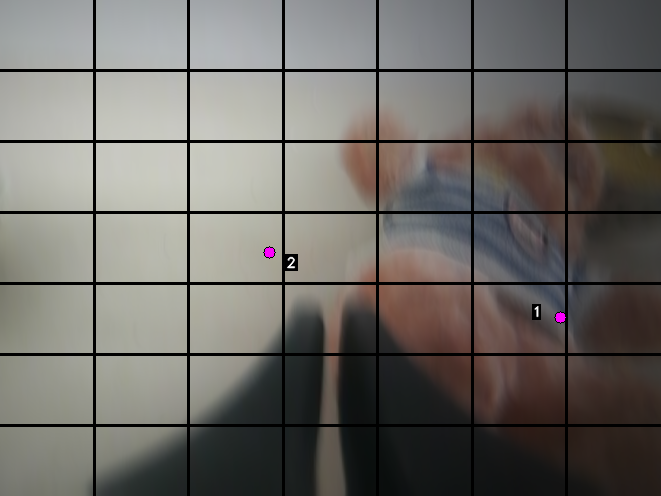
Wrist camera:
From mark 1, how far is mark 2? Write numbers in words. twenty-one centimetres
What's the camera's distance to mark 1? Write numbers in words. twenty-eight centimetres
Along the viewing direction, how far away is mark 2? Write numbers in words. forty-one centimetres
